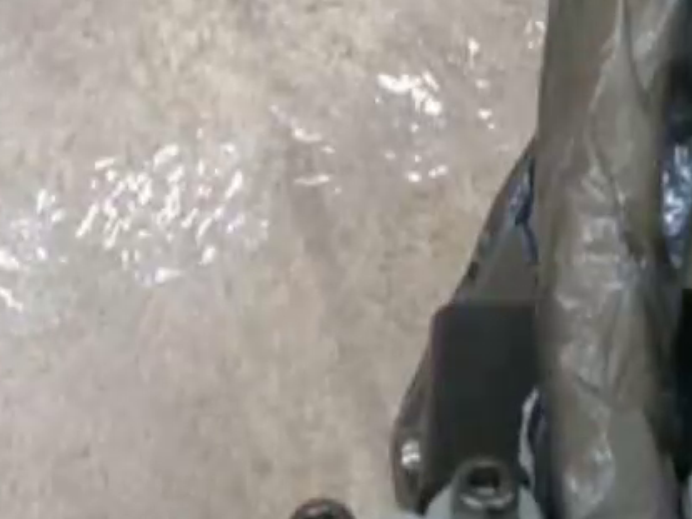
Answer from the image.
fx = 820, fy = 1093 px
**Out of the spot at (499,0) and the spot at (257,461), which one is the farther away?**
the spot at (499,0)

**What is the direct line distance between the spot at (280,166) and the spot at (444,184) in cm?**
6.6 centimetres

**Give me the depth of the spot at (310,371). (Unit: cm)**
31.1 centimetres

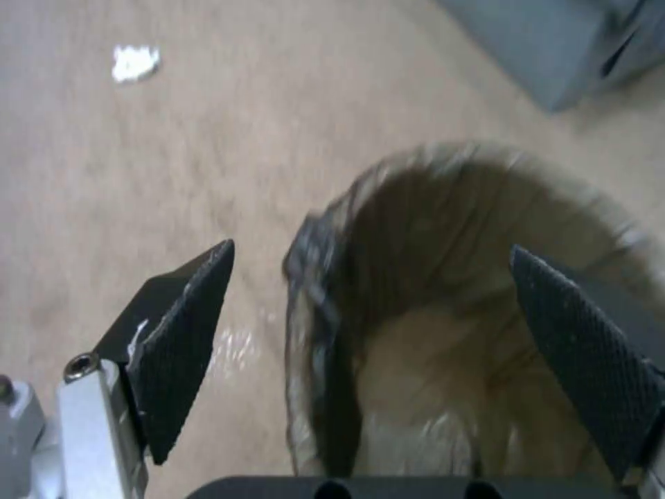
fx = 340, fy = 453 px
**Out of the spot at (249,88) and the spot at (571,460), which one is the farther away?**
the spot at (249,88)

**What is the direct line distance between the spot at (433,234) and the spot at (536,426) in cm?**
16.3 centimetres

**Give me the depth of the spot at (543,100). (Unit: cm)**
69.0 centimetres

